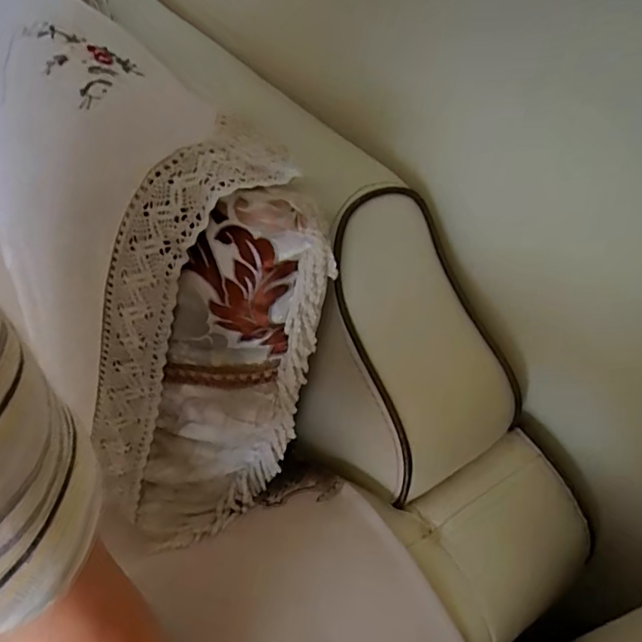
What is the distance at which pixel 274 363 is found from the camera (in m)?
0.514

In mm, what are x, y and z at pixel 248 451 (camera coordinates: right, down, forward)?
(-84, 151, 586)

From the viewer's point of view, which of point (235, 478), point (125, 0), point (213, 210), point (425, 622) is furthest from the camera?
point (125, 0)

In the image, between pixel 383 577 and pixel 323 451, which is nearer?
pixel 383 577

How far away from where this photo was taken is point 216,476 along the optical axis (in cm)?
58.3

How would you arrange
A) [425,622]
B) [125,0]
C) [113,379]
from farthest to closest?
[125,0]
[113,379]
[425,622]

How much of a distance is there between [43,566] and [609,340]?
617 mm

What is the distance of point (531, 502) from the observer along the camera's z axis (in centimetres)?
60.9

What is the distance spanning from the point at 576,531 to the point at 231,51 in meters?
0.912

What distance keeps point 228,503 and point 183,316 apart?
276mm

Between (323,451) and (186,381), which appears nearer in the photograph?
(186,381)

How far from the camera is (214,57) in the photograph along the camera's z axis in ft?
3.080

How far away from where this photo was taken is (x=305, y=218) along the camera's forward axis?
0.395 metres

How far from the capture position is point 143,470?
1.906ft

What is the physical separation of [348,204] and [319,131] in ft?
0.583

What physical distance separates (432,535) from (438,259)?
31.9 cm

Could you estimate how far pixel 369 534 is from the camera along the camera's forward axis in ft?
1.750

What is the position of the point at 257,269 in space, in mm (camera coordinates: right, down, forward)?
(-51, -41, 409)

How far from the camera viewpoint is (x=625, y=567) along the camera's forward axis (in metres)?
0.706

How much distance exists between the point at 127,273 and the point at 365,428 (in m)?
0.346

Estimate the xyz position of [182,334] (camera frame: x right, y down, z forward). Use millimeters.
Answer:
(-129, 12, 474)

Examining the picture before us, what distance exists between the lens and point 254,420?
1.787 ft

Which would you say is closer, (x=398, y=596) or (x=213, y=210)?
(x=213, y=210)
